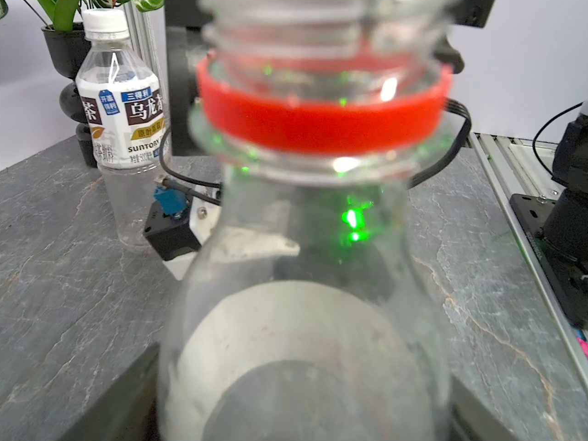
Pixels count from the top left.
[request] Which edge of the white cap at pixel [106, 24], left or right as the camera sees it, should a person grab to hold it at the end nearest the gripper?
[reply] right
[request] Sharing only one half of the picture, left or right, which half would mostly show the shorter bottle at pixel [118, 85]?
[reply] left
[request] Should the photographer's focus distance for the black vase at pixel [66, 43] be set farther or nearer compared with that for the shorter bottle at pixel [118, 85]?
[reply] farther
[request] If I draw an arrow from the gripper to the black vase at pixel [66, 43], does it point right or left?
[reply] left
[request] Would a student be correct in claiming the camera is closer to the white cap at pixel [106, 24] than to the black vase at pixel [66, 43]?
[reply] yes
